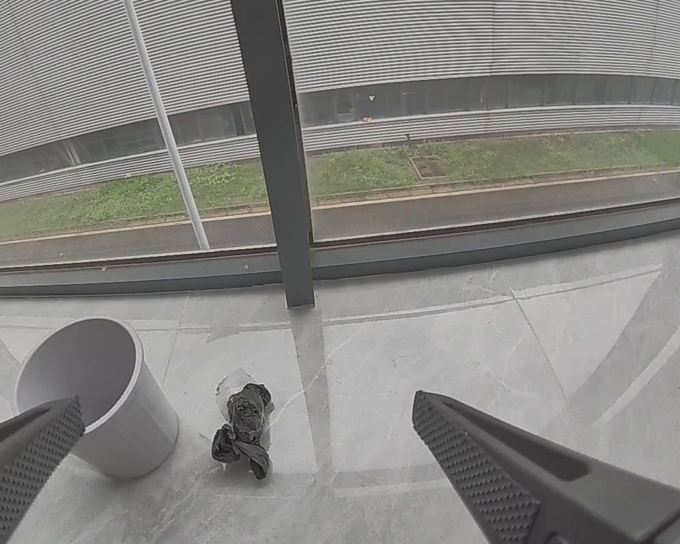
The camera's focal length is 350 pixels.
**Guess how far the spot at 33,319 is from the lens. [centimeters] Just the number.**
75.7

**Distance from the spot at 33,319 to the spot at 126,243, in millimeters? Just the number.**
368

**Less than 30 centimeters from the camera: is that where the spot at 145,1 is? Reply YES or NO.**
NO

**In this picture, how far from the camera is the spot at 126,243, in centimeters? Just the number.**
83.4

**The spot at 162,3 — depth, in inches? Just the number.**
18.7

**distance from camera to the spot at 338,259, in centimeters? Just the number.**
87.6

